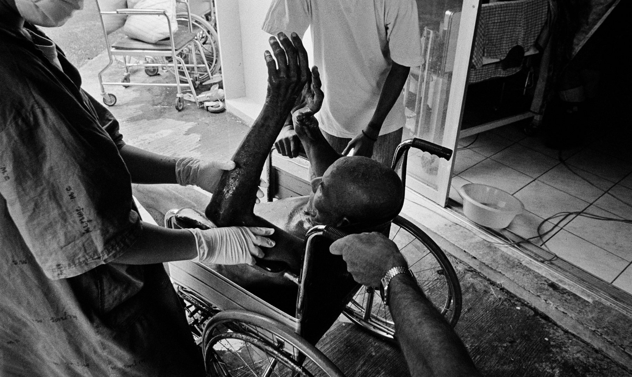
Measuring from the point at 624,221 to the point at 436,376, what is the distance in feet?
10.0

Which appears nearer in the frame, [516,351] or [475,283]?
[516,351]

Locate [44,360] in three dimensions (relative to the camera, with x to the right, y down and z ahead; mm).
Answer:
(-810, 512, 1242)

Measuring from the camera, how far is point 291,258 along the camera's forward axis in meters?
1.43

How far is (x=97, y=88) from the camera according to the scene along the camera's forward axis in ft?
18.0

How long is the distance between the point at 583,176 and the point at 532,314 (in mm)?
1911

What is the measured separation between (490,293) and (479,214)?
629 mm

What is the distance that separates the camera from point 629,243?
2873mm

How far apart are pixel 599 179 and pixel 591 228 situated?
873 mm

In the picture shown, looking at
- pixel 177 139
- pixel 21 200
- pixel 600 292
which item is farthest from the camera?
pixel 177 139

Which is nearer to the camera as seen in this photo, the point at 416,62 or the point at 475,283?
the point at 416,62

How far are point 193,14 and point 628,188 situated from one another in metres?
5.16

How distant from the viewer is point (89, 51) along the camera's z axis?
22.1 feet

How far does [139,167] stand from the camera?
1.60m

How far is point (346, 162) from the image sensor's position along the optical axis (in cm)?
136

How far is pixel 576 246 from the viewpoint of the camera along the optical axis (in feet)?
9.30

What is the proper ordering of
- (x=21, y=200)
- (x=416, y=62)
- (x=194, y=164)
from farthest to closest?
(x=416, y=62) > (x=194, y=164) > (x=21, y=200)

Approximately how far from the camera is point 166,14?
451 cm

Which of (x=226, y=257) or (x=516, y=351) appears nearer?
(x=226, y=257)

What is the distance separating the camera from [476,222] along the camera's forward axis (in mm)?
2977

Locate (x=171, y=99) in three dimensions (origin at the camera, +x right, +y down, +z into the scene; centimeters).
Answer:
(-185, -113, 534)

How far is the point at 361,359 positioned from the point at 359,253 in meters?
1.22

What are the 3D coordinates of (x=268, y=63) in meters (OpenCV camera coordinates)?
(-0.14, -0.38, 1.26)
